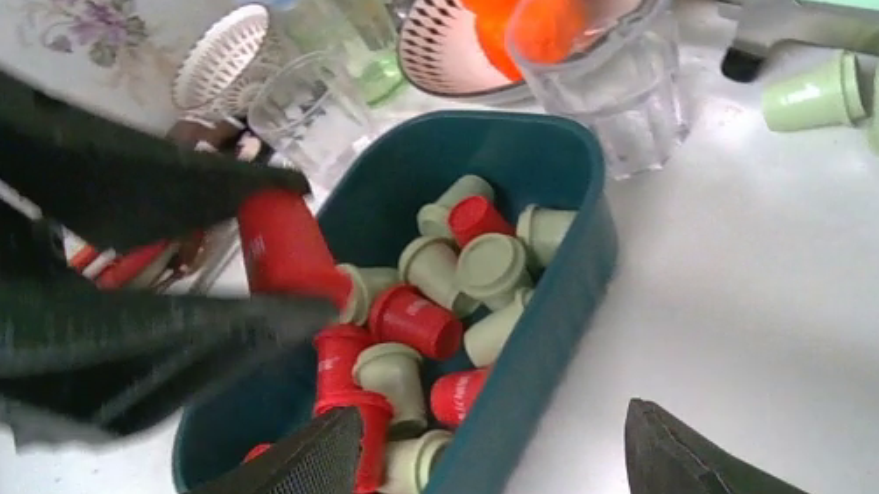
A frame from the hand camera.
<question>Advance the TCP 0.8 meters along its approach direction: would it remain short of the patterned plate seen at (442, 56)?
A) No
B) Yes</question>
<answer>A</answer>
<question>L/R offset to the patterned plate seen at (442, 56) from the tips?
A) 0.032 meters to the right
B) 0.032 meters to the left</question>
<answer>B</answer>
